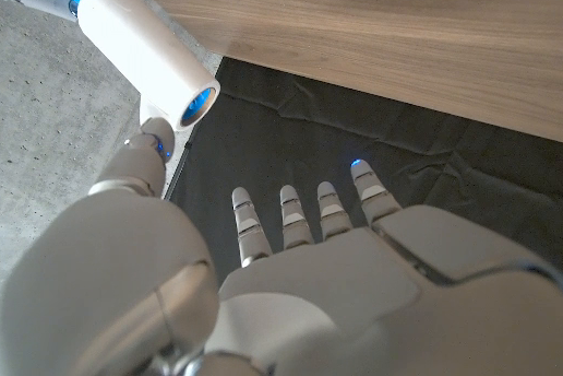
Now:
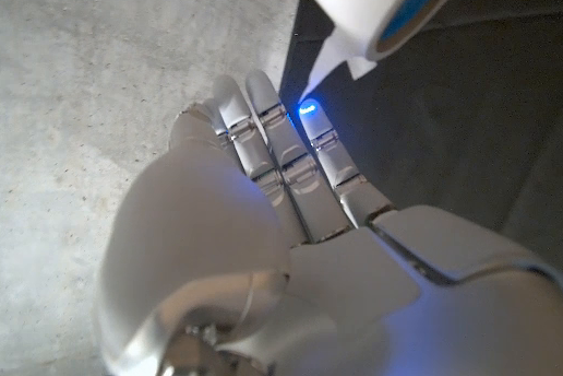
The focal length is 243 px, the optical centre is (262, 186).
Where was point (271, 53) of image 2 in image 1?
hidden
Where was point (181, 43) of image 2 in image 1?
[96, 57]
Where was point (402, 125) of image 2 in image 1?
[276, 183]
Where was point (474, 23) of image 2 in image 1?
[324, 124]
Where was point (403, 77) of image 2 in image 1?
[281, 147]
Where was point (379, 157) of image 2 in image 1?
[258, 206]
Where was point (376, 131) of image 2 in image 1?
[259, 184]
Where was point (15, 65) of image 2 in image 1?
out of view
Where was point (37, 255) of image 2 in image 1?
out of view
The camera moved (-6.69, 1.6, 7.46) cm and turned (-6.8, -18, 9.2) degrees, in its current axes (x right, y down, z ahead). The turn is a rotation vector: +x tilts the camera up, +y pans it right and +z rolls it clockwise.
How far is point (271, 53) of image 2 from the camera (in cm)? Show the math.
Match in image 1: hidden, so can't triangulate
Depth ≈ 86.2 cm
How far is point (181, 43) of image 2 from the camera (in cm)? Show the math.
Match in image 1: (96, 57)
Lens distortion: small, but non-square pixels can throw off triangulation
Depth ≈ 71.7 cm
